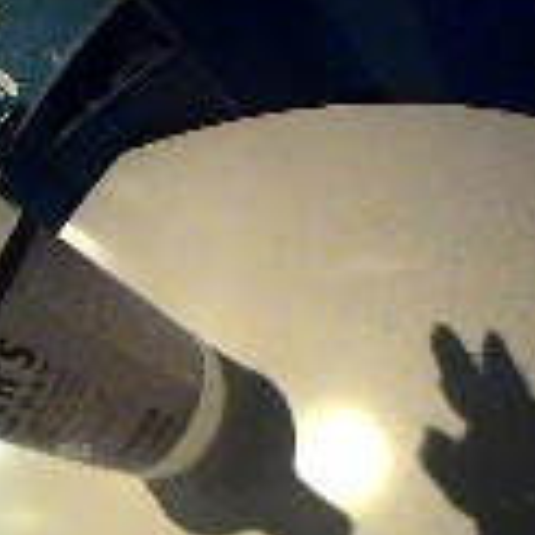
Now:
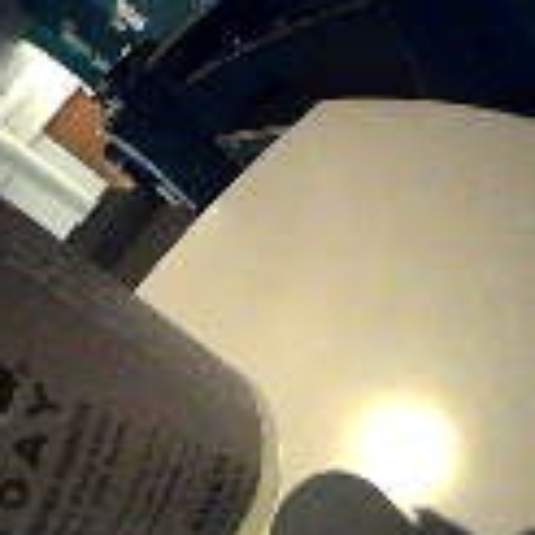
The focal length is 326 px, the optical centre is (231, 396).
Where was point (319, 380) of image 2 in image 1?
hidden
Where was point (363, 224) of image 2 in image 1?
[107, 252]
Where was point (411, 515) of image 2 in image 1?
hidden
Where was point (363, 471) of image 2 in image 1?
hidden
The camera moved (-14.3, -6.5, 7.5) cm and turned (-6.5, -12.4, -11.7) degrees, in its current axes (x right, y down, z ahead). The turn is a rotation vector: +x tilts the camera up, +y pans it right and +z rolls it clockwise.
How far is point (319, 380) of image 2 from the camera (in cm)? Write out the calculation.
In image 1: hidden, so can't triangulate
Estimated depth ≈ 22.5 cm
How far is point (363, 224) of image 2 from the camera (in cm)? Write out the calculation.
In image 1: (107, 252)
Lens distortion: too large to triangulate
Estimated depth ≈ 25.6 cm
